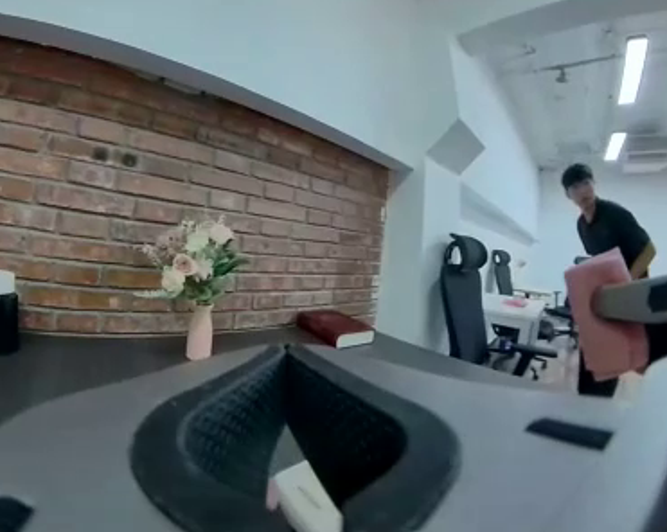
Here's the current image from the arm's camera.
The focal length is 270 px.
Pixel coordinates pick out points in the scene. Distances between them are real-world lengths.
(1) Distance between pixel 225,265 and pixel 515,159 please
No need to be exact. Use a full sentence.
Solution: Pixel 225,265 and pixel 515,159 are 3564 mm apart.
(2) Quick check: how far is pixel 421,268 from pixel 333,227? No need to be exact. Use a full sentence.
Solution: As the crow flies, pixel 421,268 to pixel 333,227 is 425 mm.
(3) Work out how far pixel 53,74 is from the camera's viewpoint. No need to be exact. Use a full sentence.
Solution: Pixel 53,74 appears at a camera distance of 309 mm.
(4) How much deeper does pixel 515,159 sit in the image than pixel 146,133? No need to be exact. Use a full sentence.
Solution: Along the depth axis, pixel 515,159 lies beyond pixel 146,133 by 2357 mm.
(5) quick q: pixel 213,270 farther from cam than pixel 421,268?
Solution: no
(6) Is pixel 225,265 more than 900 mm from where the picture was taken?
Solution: no
